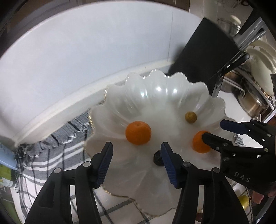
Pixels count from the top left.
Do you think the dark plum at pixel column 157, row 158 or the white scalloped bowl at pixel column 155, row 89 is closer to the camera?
the dark plum

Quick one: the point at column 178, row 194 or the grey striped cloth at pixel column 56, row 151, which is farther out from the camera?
the grey striped cloth at pixel column 56, row 151

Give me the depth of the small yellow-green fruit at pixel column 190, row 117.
21.2 centimeters

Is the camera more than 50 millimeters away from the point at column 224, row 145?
yes

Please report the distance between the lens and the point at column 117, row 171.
14.6 centimeters

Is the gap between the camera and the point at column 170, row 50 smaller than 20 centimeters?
no

